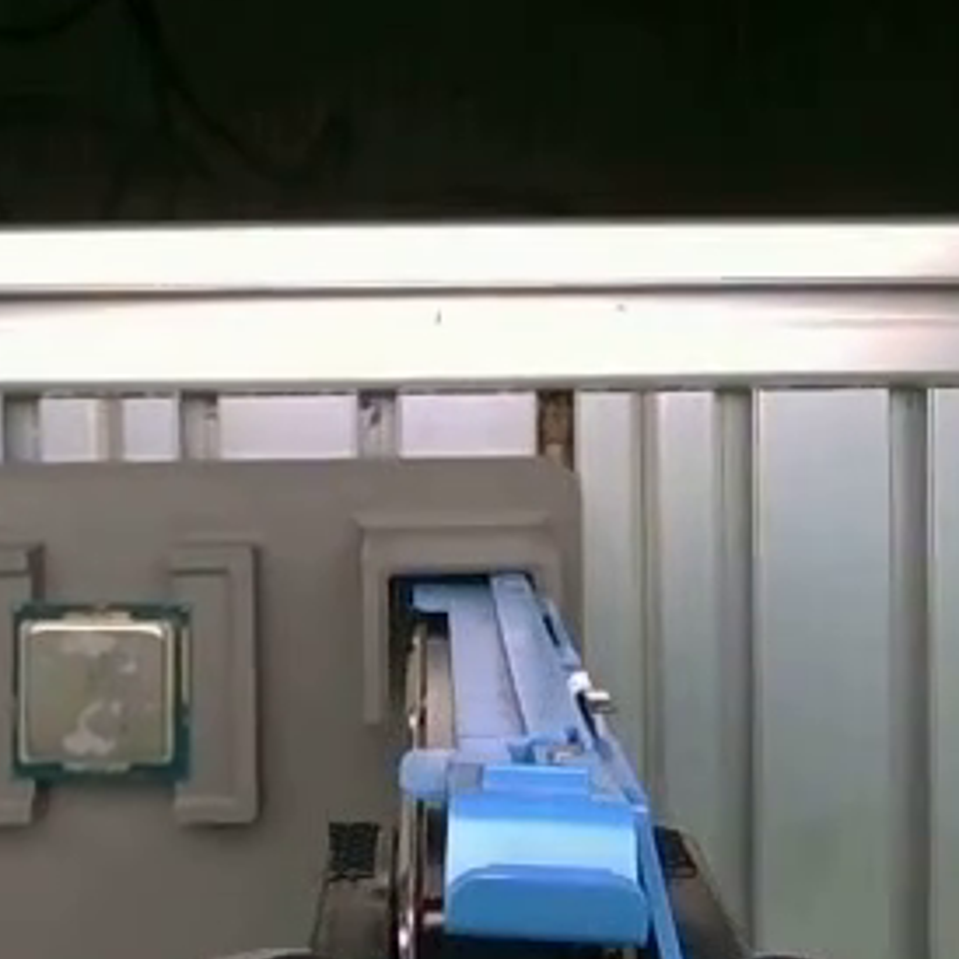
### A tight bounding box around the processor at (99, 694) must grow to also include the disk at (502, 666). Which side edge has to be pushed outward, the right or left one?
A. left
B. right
B

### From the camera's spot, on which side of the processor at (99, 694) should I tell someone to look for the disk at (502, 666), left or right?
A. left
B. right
B

